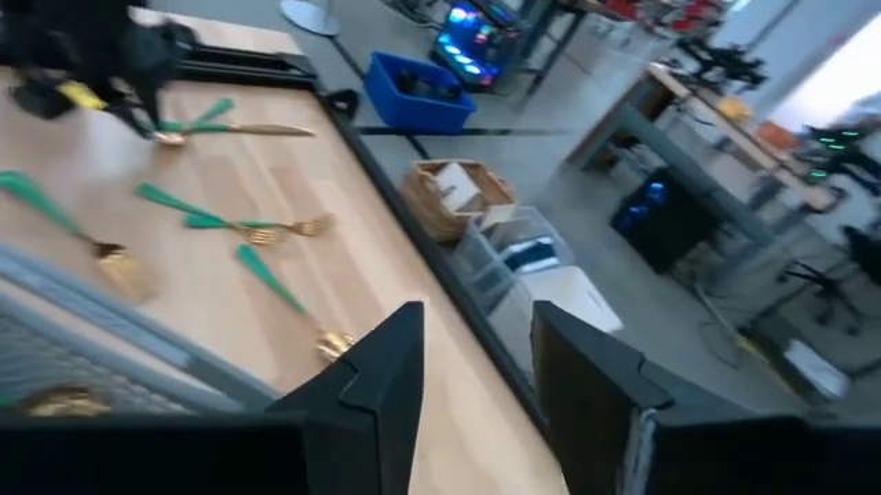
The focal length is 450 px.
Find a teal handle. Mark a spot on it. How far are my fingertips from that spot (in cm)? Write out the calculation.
Where the fingertips would meet: pixel (481, 323), depth ≈ 10.9 cm
Teal handle: pixel (245, 253), depth ≈ 50.5 cm
Ahead = object depth - fingertip depth = 50.5 - 10.9 = 39.6 cm
Right of the fingertips ≈ -22.7 cm
Down from the fingertips ≈ -1.0 cm
Straight-line distance = sqrt(ahead^2 + right^2 + down^2) = sqrt(39.6^2 + (-22.7)^2 + (-1.0)^2) = 45.7 cm
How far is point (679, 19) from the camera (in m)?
4.752
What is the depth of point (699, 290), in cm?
278.0
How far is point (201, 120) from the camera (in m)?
0.617
